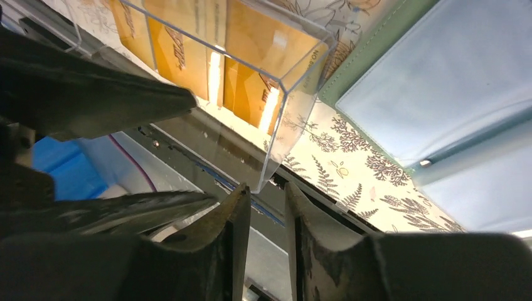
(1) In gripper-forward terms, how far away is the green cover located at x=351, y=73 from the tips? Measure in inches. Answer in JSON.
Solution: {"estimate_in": 2.3}
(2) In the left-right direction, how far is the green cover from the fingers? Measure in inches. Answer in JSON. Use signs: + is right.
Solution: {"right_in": 2.0}
